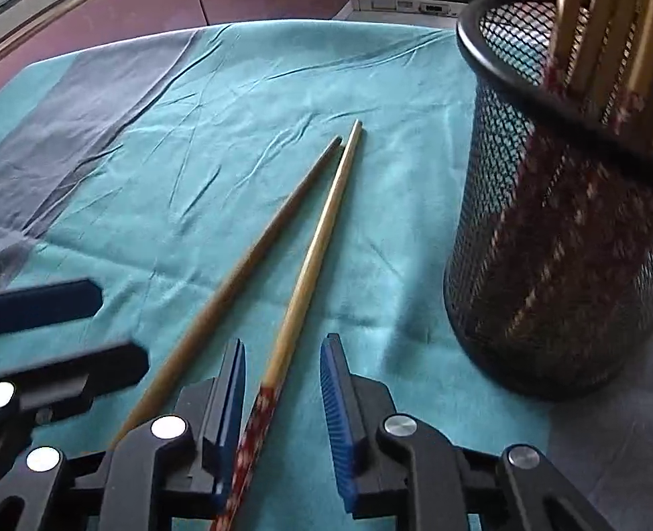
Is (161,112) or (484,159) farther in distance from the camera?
(161,112)

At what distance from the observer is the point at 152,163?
0.689 feet

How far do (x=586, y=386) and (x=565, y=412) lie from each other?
0.01 m

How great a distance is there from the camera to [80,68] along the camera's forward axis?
324 millimetres

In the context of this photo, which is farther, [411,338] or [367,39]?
[367,39]

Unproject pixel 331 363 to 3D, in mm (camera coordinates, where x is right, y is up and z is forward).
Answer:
(2, -25, 105)

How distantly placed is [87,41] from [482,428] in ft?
2.97

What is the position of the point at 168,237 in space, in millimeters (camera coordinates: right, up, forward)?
(-70, 12, 175)

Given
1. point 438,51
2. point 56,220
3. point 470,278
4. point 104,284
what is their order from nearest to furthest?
point 470,278 < point 104,284 < point 56,220 < point 438,51

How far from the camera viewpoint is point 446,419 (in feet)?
0.39

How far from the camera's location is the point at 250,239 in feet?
0.55

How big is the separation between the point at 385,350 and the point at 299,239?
0.06 meters

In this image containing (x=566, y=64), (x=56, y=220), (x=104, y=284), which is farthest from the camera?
(x=56, y=220)

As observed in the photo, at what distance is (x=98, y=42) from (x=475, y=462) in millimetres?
932

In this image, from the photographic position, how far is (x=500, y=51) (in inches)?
3.47

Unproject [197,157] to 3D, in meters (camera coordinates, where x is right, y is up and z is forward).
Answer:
(-0.068, 0.057, 0.206)

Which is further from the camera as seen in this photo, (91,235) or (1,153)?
(1,153)

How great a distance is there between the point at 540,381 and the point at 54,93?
42.9cm

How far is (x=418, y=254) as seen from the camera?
15.3cm

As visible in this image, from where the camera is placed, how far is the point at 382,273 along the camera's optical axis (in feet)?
0.49

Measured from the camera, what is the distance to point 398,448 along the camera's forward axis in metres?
0.07

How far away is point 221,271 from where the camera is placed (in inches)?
6.29

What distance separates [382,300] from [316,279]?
25mm
